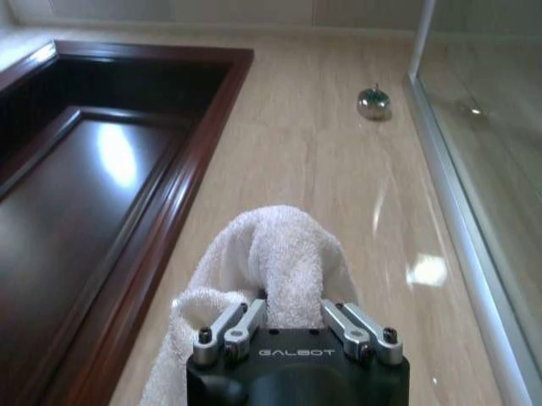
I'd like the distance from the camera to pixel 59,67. ~102.9cm.
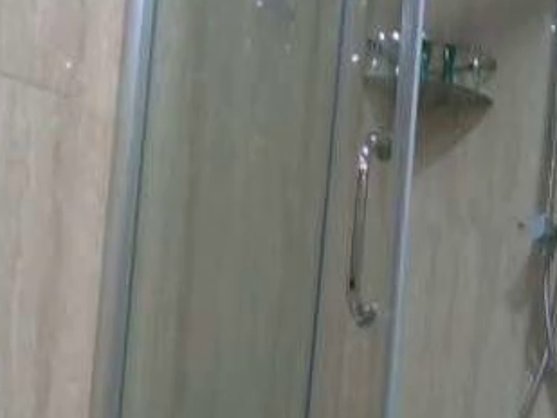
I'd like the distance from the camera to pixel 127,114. ~93.4cm.
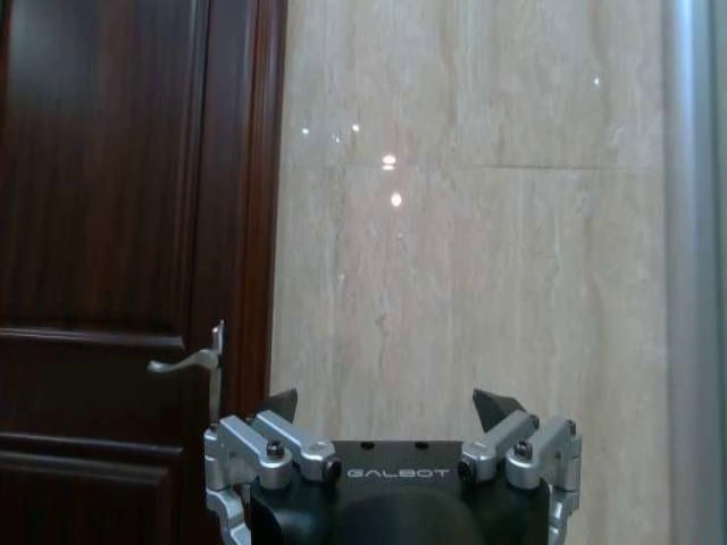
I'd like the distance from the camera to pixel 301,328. ~51.9cm.
